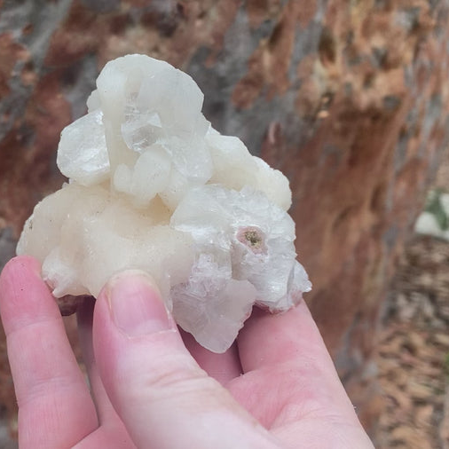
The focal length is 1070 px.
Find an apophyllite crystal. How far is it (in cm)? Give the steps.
Position in the image: (166, 207)
Edges: (75, 122), (280, 311)
Apparent size = sqrt((280 - 75)^2 + (311 - 122)^2) = 279 px
True size ≈ 7.4 cm
Depth = focal length * true size / apparent size = 1070 * 7.4 / 279 = 28.4 cm
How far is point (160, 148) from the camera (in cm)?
28.1
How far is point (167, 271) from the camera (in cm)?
27.5
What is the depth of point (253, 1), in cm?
36.0
